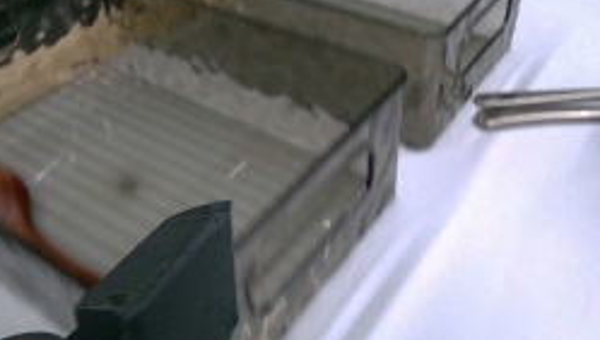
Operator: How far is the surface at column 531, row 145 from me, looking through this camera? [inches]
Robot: About 11.8 in from the camera.
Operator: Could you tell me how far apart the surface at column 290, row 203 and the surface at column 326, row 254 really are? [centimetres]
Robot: Roughly 5.9 cm.
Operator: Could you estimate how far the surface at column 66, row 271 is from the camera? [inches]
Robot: I'd estimate 6.4 in.
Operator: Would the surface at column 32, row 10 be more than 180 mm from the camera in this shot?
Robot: Yes.
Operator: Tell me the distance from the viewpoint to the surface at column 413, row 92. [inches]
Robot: The surface at column 413, row 92 sits about 10.9 in away.
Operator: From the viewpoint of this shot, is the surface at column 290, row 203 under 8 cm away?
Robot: No.
